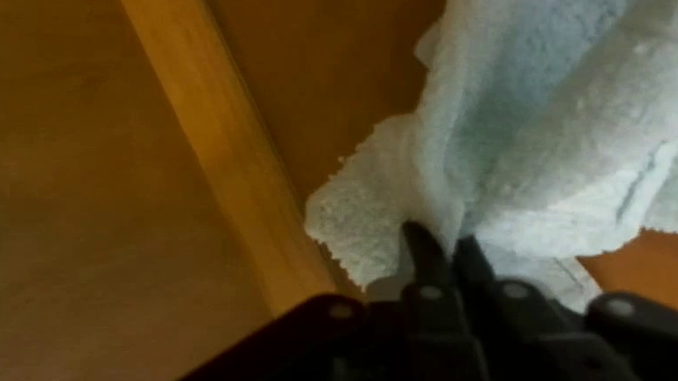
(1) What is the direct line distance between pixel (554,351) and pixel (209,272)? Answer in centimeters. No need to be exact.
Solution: Straight line: 18 centimeters.
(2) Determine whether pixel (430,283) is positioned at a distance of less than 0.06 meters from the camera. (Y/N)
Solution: N
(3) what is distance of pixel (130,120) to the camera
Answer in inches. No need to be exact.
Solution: The depth is 10 inches.
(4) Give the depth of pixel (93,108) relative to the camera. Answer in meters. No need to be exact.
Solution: Around 0.24 meters.
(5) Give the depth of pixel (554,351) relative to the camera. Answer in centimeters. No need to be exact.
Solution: It's roughly 10 centimeters from the lens.
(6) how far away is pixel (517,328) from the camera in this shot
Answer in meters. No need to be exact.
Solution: I'd estimate 0.12 meters.
